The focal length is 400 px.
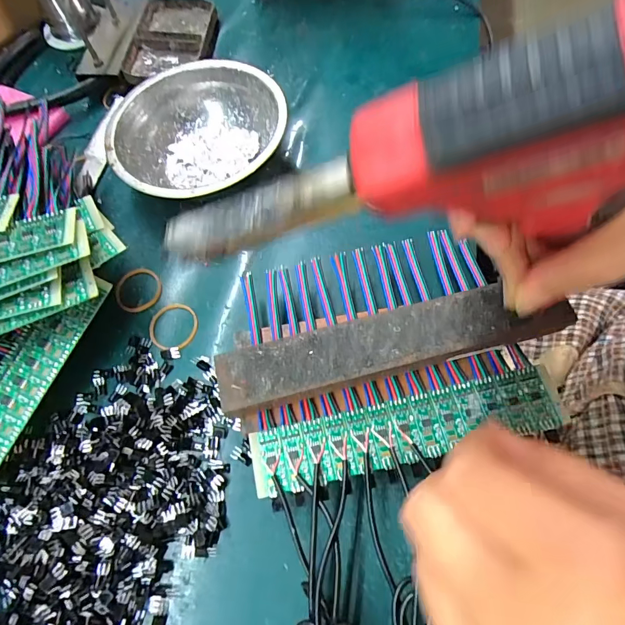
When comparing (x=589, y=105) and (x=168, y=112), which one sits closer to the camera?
(x=589, y=105)

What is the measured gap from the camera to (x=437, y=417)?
0.215m

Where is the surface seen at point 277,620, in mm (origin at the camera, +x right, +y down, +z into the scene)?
(-17, 151, 198)

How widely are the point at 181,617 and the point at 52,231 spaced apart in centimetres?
21.0

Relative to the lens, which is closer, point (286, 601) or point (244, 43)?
point (286, 601)

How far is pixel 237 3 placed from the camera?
0.410 m

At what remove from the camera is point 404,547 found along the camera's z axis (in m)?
0.207

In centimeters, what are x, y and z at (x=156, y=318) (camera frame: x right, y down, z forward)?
(-10.4, 0.4, 27.0)

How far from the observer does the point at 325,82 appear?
0.350 metres

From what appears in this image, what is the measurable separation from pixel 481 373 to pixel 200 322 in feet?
0.572

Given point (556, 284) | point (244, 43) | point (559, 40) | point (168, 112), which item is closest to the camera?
point (559, 40)

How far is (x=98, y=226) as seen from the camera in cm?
24.7

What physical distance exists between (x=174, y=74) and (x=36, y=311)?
21.4cm

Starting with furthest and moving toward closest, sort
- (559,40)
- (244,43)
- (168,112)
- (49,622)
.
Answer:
(244,43) > (168,112) > (49,622) > (559,40)

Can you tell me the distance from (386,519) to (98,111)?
0.394m

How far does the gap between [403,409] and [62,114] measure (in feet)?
1.229

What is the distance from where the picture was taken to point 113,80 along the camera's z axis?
13.78 inches

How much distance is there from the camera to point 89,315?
0.788 ft

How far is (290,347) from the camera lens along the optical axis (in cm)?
21.7

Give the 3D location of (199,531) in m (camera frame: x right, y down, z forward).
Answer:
(-0.060, 0.116, 0.214)

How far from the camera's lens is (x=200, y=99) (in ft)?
1.070

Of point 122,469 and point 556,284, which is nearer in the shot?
point 556,284

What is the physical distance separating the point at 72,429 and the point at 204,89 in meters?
0.267
